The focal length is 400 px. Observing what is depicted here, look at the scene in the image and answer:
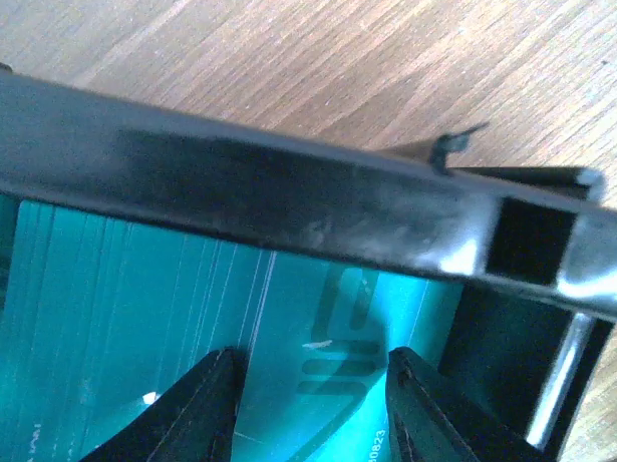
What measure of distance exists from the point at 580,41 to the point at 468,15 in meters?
0.03

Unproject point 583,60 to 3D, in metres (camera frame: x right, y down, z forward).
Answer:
(0.075, -0.047, 0.107)

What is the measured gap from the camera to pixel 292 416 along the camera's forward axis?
0.10m

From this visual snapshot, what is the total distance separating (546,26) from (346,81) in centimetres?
5.6

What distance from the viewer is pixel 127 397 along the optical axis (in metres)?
0.10

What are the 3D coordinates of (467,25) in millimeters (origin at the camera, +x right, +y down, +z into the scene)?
(42, -55, 105)

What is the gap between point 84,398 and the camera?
10.0 cm

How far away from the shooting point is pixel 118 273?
3.82 inches

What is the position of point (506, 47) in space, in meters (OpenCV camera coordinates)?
(0.054, -0.050, 0.106)

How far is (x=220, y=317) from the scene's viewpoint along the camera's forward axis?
0.10 meters

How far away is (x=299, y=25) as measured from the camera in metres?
0.10

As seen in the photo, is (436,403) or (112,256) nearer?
(436,403)

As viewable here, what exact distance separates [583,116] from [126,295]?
0.434 ft

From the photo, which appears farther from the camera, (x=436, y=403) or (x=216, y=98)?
(x=216, y=98)

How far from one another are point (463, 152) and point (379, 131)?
0.02 metres

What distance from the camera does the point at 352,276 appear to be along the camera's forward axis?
9.7cm

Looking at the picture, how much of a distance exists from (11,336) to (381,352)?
0.309 feet

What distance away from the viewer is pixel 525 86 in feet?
0.35

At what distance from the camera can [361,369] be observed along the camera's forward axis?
10.3cm

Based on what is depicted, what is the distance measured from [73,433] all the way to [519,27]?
0.526 ft
